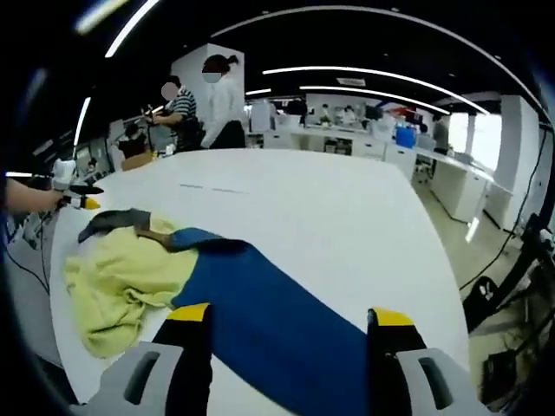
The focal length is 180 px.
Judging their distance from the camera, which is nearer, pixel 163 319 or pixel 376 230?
pixel 163 319

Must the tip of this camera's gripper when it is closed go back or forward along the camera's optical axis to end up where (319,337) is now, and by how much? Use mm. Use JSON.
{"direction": "forward", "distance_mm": 27}

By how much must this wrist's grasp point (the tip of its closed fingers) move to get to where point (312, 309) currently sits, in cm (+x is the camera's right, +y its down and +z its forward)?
(1.7, 3.9, 5.7)

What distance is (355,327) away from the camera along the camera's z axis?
0.530 feet

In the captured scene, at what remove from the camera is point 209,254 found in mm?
255

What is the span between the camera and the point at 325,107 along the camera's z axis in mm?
4999

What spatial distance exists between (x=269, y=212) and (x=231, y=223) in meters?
0.078

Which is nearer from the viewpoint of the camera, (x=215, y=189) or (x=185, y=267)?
(x=185, y=267)

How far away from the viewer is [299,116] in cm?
221.0

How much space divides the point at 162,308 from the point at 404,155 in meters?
2.301

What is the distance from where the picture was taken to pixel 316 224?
33.2cm

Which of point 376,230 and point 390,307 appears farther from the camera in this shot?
point 376,230

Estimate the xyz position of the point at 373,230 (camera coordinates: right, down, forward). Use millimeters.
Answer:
(159, 14, 312)

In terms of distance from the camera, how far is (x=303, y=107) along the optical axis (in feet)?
11.906

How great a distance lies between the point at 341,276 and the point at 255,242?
0.142 m

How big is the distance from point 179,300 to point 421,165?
430.8cm

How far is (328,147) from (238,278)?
4.668 m

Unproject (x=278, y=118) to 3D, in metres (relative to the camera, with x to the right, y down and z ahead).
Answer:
(-0.105, -1.375, 2.119)

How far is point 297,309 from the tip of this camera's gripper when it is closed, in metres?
0.070

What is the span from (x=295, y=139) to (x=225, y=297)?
2369 mm

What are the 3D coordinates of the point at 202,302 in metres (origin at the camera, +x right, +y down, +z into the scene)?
(-0.097, 0.091, 0.182)

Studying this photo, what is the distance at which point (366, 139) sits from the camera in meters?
1.796

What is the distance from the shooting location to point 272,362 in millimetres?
133

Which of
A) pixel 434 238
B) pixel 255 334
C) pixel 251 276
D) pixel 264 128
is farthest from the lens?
pixel 264 128

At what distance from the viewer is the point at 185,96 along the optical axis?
1.127m

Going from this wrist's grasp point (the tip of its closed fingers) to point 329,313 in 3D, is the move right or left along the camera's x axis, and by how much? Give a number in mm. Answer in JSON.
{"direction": "right", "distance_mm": 35}

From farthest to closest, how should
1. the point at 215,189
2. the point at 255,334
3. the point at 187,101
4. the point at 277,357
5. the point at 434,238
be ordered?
the point at 187,101
the point at 215,189
the point at 434,238
the point at 255,334
the point at 277,357
